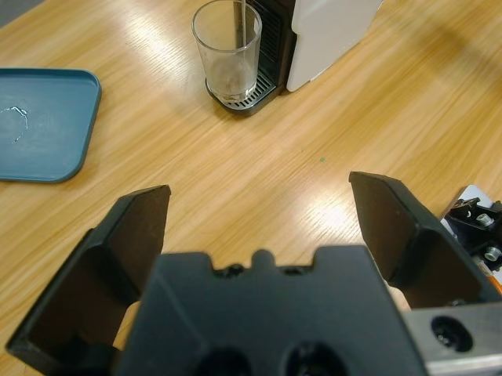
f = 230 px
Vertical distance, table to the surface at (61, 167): 0.0 inches
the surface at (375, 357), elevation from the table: 10.0 inches
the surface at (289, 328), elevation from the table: 9.9 inches
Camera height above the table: 11.7 inches
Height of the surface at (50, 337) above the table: 9.2 inches
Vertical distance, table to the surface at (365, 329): 9.9 inches
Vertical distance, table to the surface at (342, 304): 9.8 inches
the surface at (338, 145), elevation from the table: 0.0 inches
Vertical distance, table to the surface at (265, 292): 9.7 inches
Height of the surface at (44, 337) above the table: 9.2 inches
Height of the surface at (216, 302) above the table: 9.7 inches
